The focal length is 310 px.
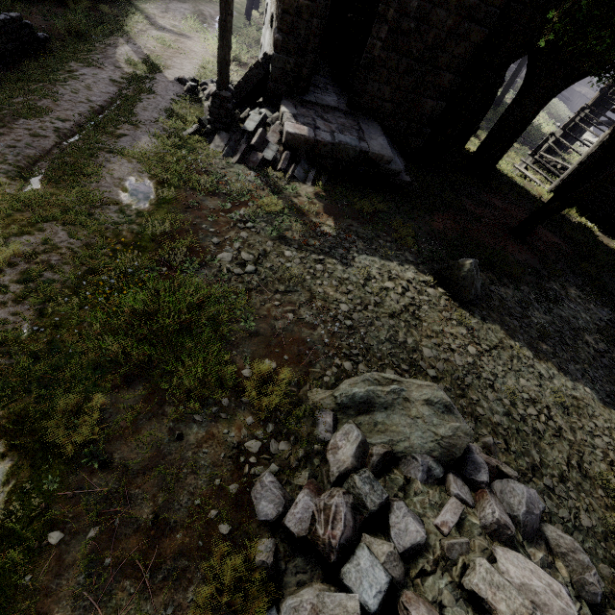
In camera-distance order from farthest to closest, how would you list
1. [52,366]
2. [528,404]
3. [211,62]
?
[211,62] > [528,404] > [52,366]

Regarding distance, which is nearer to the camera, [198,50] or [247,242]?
[247,242]

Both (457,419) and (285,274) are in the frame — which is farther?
(285,274)

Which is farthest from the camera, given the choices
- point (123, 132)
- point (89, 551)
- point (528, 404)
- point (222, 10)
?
point (123, 132)

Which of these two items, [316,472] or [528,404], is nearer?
[316,472]

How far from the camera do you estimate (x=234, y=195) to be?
758 cm

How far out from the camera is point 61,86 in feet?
27.4

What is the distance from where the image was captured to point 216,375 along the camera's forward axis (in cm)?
450

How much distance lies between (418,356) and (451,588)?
11.2ft

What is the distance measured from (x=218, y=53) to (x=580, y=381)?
11.8m

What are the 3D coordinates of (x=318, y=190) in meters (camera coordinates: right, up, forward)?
(0.32, 3.39, 8.93)

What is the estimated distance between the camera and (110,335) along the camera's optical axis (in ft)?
13.2

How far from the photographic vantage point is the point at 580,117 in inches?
658

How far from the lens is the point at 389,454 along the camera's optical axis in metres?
4.06

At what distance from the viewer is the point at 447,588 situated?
125 inches

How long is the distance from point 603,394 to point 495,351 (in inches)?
115

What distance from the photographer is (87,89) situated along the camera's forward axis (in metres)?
8.65

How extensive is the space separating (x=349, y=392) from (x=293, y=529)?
177 cm

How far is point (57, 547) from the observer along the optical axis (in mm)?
2949

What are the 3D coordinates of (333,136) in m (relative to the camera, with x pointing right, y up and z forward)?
(0.79, 5.10, 9.20)

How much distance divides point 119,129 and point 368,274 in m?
7.31

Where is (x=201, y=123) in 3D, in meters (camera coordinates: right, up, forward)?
(-3.17, 5.49, 9.17)

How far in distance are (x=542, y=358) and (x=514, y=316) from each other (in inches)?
48.2
